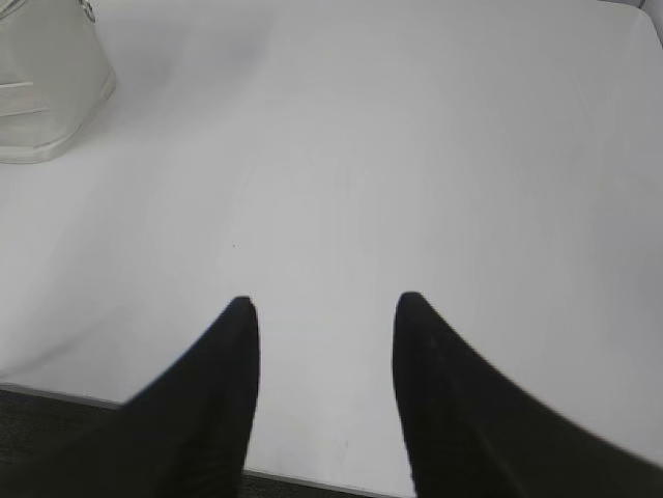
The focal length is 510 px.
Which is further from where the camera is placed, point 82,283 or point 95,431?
point 82,283

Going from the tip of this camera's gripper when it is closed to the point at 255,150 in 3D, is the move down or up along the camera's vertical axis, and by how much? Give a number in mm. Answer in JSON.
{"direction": "up", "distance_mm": 97}

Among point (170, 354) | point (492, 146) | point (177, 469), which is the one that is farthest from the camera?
point (492, 146)

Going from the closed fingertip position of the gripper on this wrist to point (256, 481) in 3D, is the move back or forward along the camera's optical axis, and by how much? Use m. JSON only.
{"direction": "forward", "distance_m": 0.190}

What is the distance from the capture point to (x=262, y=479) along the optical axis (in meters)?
0.31

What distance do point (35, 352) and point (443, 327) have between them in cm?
34.7

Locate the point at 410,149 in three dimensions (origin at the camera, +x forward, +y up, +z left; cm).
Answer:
(46.2, 7.3, -7.0)

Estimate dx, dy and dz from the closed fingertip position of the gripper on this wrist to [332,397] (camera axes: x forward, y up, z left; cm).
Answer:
(21.7, -8.6, 0.0)

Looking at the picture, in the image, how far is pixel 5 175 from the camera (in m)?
0.44

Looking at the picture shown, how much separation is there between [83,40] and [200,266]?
0.721 ft

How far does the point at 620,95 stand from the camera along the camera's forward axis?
50.7cm

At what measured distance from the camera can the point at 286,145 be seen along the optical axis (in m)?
0.46

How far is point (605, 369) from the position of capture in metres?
0.35

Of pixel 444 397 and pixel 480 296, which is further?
pixel 480 296

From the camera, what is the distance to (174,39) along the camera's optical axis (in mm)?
541

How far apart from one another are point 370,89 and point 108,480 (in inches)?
19.00

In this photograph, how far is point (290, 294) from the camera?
38.0cm

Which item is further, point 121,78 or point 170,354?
point 121,78

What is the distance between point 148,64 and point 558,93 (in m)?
0.41

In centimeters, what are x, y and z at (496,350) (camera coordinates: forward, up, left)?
(35.8, -8.4, -11.4)

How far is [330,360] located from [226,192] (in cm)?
17.1

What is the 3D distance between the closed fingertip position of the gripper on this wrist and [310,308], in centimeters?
25.6

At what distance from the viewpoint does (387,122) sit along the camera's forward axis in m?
0.48

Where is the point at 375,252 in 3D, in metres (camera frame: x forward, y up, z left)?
(0.401, -0.018, -0.033)

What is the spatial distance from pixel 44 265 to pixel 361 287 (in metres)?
0.24

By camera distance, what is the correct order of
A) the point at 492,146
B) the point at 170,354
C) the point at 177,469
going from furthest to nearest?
the point at 492,146
the point at 170,354
the point at 177,469

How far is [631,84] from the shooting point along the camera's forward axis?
20.37 inches
